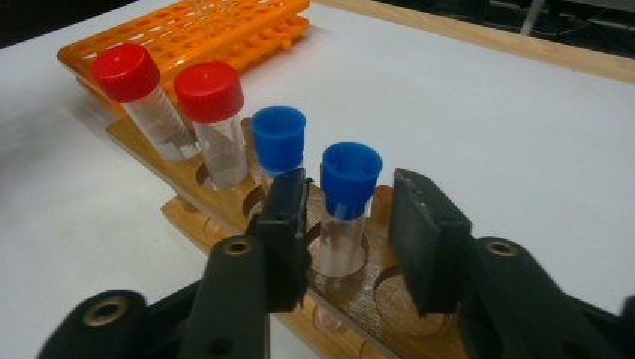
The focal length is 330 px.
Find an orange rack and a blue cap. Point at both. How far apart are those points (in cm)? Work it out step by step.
Orange rack: pixel (237, 33), depth ≈ 32.0 cm
Blue cap: pixel (351, 160), depth ≈ 8.0 cm
Gap across the image ≈ 16.5 cm
Depth gap = 32.0 - 8.0 = 24.0 cm
Total distance = √(gap across the image² + depth gap²) = √(16.5² + 24.0²) = 29.1 cm
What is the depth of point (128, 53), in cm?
11.6
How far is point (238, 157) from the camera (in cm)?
12.6
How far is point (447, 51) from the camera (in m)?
0.362
